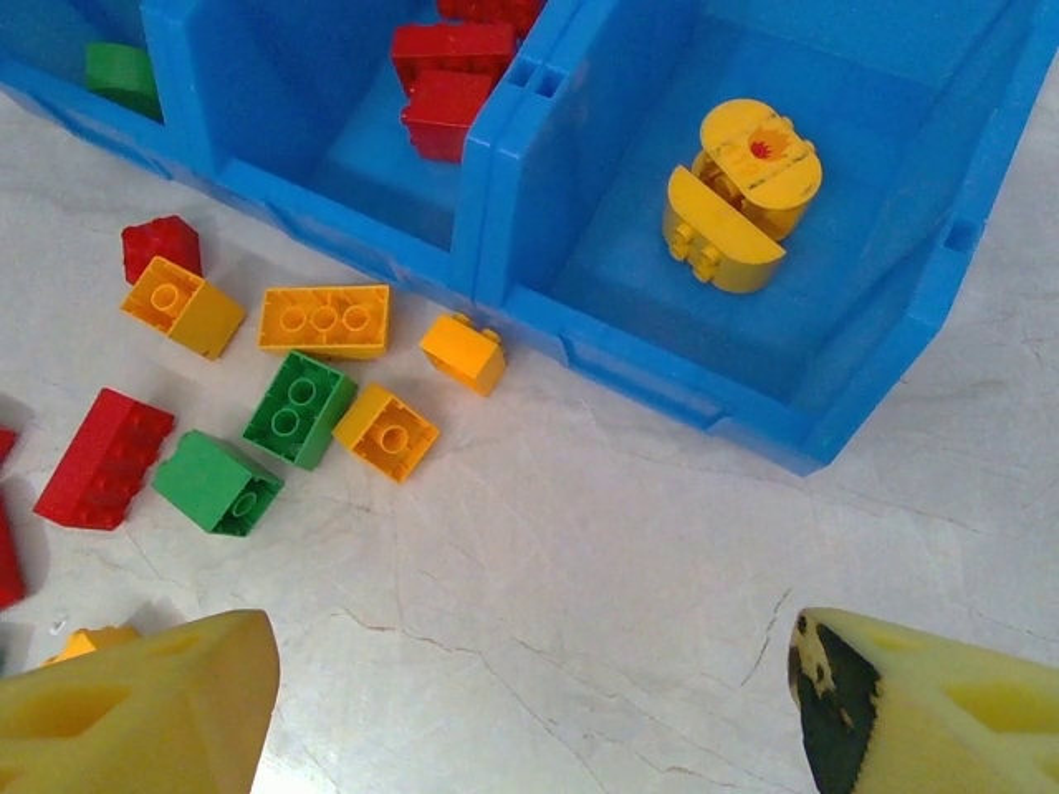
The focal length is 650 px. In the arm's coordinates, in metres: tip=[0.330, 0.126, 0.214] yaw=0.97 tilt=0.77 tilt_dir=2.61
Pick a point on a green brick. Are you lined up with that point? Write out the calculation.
Green brick: pixel (207, 480)
Where the gripper would land, going straight down: (563, 617)
Gap right in the picture ≈ -0.155 m
Gap up in the picture ≈ 0.060 m
Picture right, in the arm's axes = (cos(yaw), sin(yaw)) = (cos(0.97), sin(0.97)) = (0.565, 0.825)
Picture up, in the arm's axes = (-sin(yaw), cos(yaw)) = (-0.825, 0.565)
Move = gap right × picture right + gap up × picture up = -0.155 × (0.565, 0.825) + 0.060 × (-0.825, 0.565) = (-0.137, -0.094) m
Target = tip + move = (0.330, 0.126) + (-0.137, -0.094) = (0.193, 0.032) m
Length of the move = √((-0.137)² + (-0.094)²) = 0.166 m
Lined up (within 0.02 m)? 0.166 ≥ 0.02, so no
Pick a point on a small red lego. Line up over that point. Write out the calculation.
Small red lego: pixel (96, 478)
Where the gripper would land, going straight down: (563, 617)
Gap right in the picture ≈ -0.213 m
Gap up in the picture ≈ 0.063 m
Picture right, in the arm's axes = (cos(yaw), sin(yaw)) = (cos(0.97), sin(0.97)) = (0.565, 0.825)
Picture up, in the arm's axes = (-sin(yaw), cos(yaw)) = (-0.825, 0.565)
Move = gap right × picture right + gap up × picture up = -0.213 × (0.565, 0.825) + 0.063 × (-0.825, 0.565) = (-0.172, -0.140) m
Target = tip + move = (0.330, 0.126) + (-0.172, -0.140) = (0.158, -0.014) m
Length of the move = √((-0.172)² + (-0.140)²) = 0.222 m
Already lined up (within 0.02 m)? 0.222 ≥ 0.02, so no
